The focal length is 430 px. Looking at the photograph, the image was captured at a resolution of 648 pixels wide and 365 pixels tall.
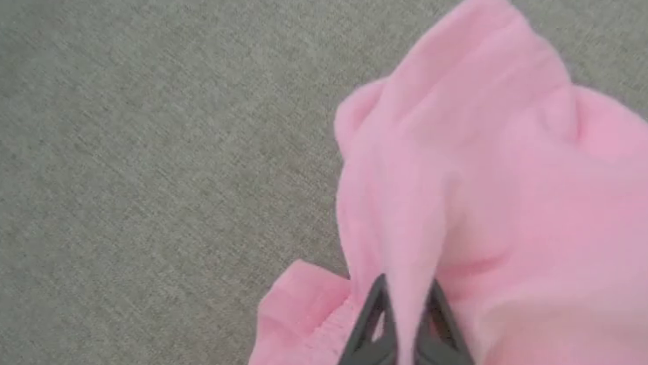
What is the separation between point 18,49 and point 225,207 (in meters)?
0.117

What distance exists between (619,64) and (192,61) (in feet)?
0.547

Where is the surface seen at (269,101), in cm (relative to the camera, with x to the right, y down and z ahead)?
(-1.9, -2.9, 17.1)

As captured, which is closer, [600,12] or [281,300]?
[281,300]

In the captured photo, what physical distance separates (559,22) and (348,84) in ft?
0.295

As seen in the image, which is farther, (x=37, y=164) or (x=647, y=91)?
(x=37, y=164)

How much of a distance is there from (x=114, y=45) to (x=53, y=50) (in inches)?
1.05

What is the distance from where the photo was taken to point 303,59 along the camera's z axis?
17.6 centimetres

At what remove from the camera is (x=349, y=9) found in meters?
0.182

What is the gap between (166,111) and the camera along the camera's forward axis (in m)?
0.178

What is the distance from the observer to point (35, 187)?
18.2cm

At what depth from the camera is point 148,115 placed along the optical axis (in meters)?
0.180

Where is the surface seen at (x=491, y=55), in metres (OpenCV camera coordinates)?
(0.050, -0.038, 0.127)

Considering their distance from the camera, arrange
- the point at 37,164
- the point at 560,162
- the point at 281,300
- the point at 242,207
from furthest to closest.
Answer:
the point at 37,164, the point at 242,207, the point at 281,300, the point at 560,162

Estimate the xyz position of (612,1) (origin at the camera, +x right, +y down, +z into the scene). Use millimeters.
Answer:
(120, -77, 169)

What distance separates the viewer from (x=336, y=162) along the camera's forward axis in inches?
6.21

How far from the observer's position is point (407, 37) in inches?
6.82

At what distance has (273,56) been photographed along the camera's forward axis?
17.8 cm

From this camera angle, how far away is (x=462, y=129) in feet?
0.390

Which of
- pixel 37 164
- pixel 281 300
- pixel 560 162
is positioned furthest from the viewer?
pixel 37 164

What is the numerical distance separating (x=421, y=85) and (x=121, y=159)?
4.56 inches

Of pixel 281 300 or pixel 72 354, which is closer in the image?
pixel 281 300

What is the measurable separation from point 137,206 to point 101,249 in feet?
0.064
